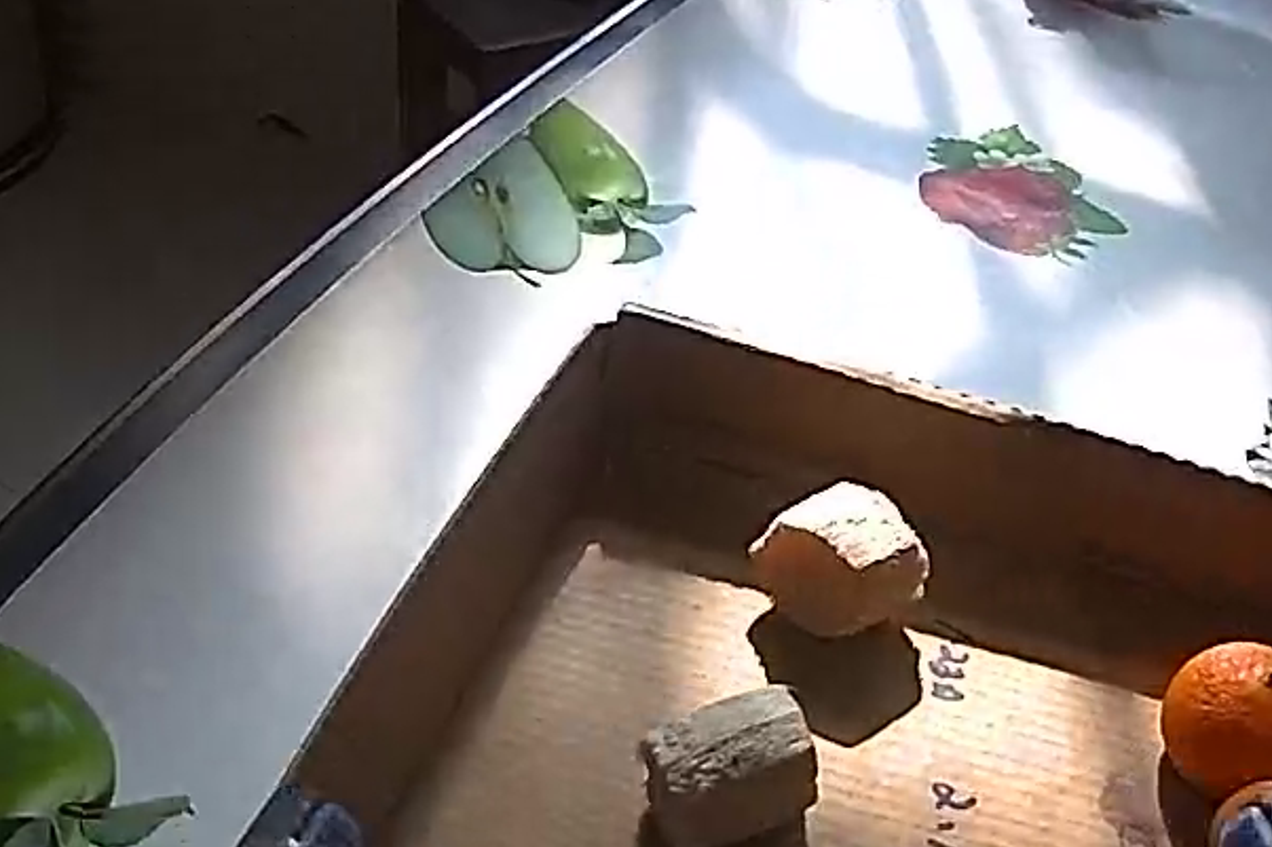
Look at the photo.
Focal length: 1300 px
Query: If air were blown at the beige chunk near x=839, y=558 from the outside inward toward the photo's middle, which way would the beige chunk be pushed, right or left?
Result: left
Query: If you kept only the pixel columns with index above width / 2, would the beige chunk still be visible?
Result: yes
